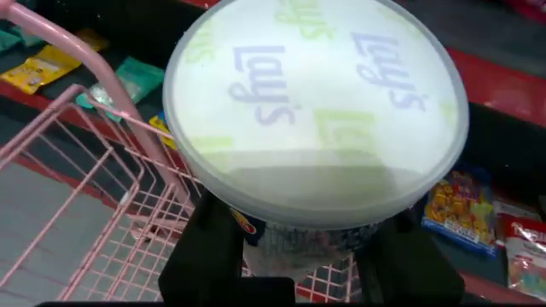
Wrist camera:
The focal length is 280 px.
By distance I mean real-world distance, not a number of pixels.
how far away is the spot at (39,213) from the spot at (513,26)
Close to 1.507 m.
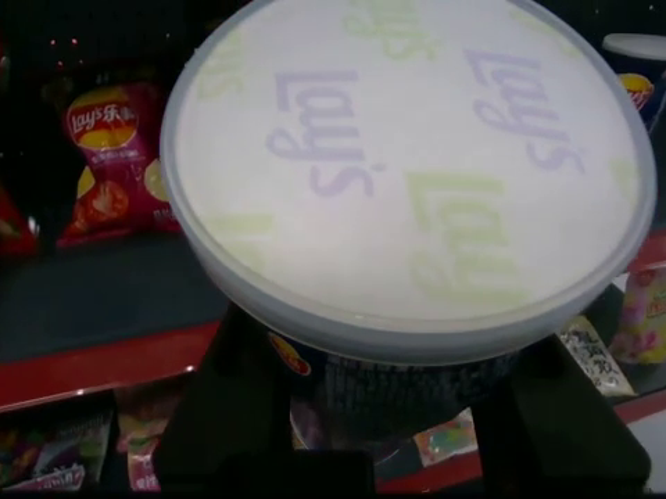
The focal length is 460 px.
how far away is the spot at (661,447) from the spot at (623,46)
Close to 1.331 m.
